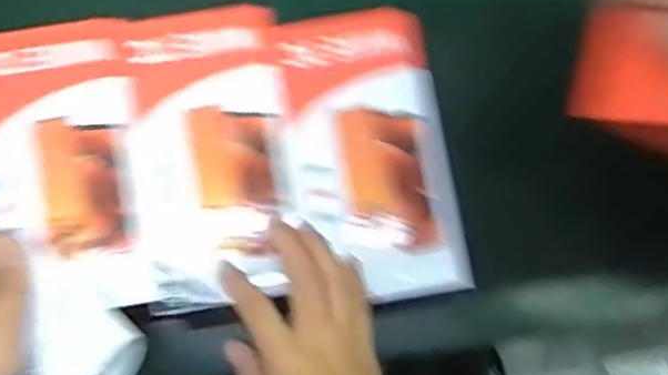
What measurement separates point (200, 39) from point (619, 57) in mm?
254

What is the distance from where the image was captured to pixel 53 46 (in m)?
0.442

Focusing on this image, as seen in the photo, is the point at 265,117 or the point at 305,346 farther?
the point at 265,117

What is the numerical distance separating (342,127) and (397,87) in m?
0.043

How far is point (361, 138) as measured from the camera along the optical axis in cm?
44.6

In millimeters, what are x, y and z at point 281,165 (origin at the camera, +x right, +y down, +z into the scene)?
(-32, -13, 434)

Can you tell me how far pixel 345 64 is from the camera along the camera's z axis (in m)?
0.458

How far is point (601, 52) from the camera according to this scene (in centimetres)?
29.5

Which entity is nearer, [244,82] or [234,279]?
[234,279]

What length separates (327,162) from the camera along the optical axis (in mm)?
441

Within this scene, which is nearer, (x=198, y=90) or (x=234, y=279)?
(x=234, y=279)

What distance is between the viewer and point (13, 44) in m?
0.441

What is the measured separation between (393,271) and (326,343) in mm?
78

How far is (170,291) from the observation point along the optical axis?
41.8 centimetres

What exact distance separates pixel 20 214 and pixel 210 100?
13.0 cm

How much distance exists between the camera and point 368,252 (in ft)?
1.403

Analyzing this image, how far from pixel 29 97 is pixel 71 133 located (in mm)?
33

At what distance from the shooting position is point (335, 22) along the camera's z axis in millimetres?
461

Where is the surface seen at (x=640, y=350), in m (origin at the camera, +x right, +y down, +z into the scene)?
(0.310, 0.165, 0.715)

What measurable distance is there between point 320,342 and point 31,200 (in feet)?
0.643

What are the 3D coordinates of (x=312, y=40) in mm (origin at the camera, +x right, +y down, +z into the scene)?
(-14, -93, 458)
